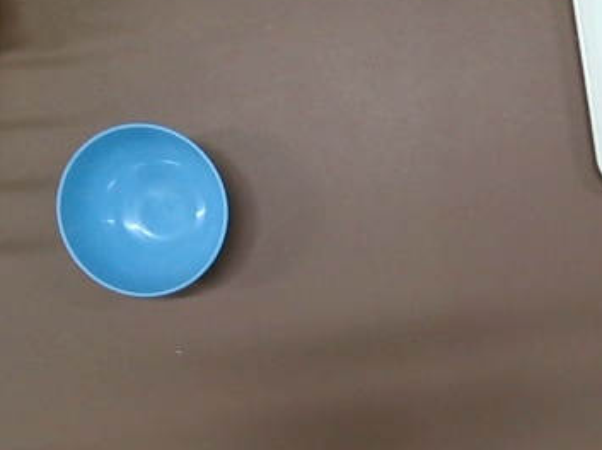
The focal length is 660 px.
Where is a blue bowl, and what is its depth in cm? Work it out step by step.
Pixel: (140, 196)
Endpoints: (142, 123), (142, 295)
Span in the image = 295 - 123 = 172 px
Physical span: about 13.6 cm
Distance = focal length * physical span / span in the image = 660 * 13.6 / 172 = 52.2 cm
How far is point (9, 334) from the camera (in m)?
0.577
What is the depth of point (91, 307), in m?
0.572
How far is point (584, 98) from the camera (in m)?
0.543
